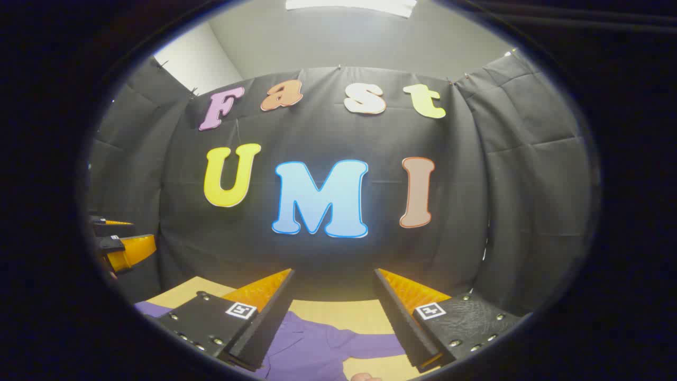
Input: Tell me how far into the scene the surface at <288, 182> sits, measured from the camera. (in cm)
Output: Approximately 60.6 cm.
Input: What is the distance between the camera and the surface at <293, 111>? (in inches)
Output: Estimated at 26.9 in.
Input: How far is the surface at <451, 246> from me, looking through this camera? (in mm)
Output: About 615 mm from the camera.
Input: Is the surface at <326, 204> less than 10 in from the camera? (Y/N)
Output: N
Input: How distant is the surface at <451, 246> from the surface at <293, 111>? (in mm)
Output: approx 1014 mm
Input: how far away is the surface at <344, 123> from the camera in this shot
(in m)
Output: It's about 0.667 m away.
